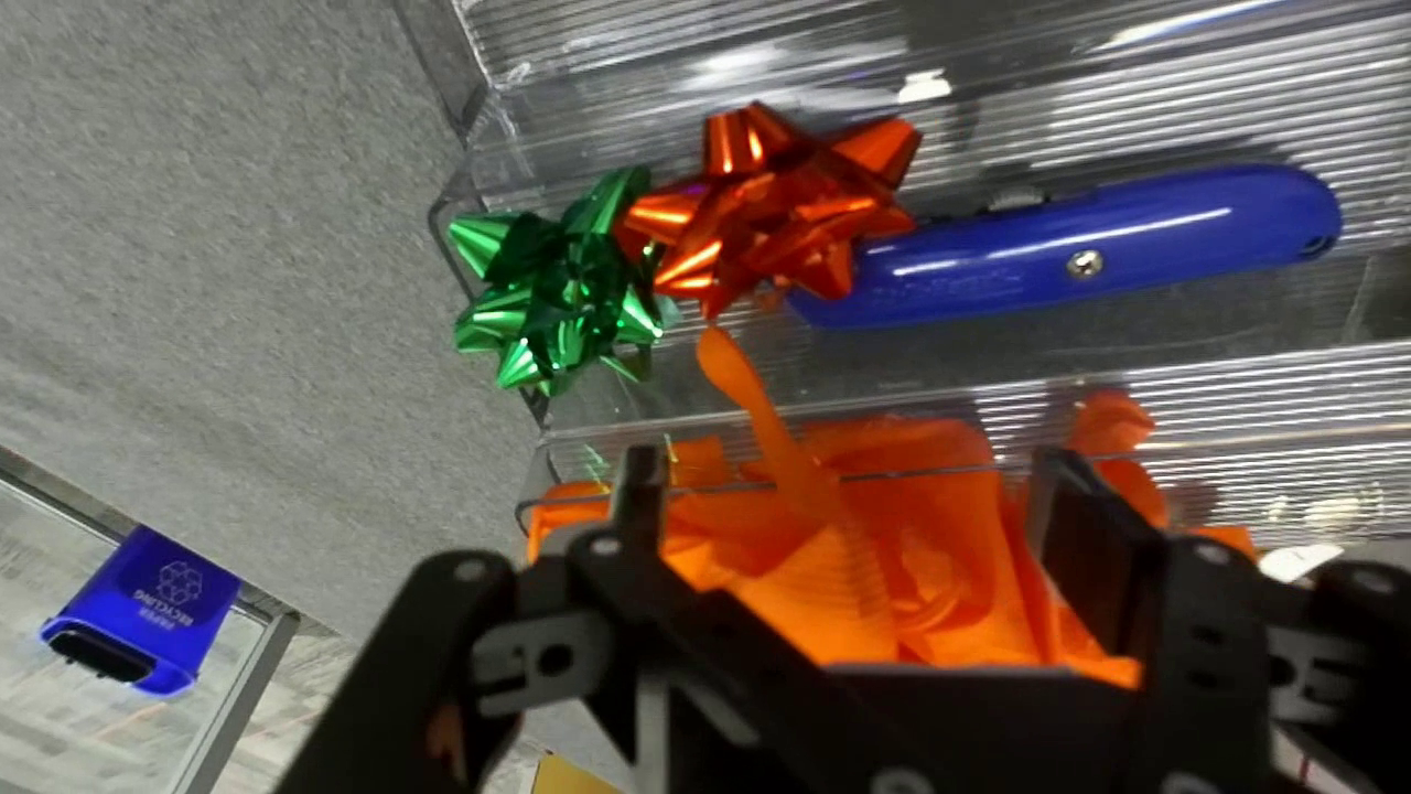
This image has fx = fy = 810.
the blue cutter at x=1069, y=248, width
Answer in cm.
Approx. 2.5cm.

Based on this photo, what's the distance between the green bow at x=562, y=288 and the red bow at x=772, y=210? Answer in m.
Approx. 0.057m.

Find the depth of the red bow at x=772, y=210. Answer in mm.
Approx. 191mm.

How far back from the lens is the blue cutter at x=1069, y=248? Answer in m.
Approx. 0.198m.

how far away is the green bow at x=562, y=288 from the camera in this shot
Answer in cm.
Approx. 20.7cm.

